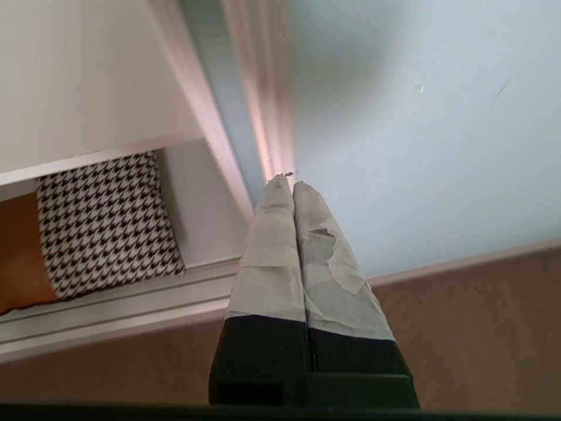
Along the optical axis, the point at (432,304) is offset behind the point at (118,223) by 131 millimeters.
In this image, the depth of the point at (180,283) is roughly 769 millimeters.
From where the picture was taken, the point at (106,195) is about 701 millimeters away.
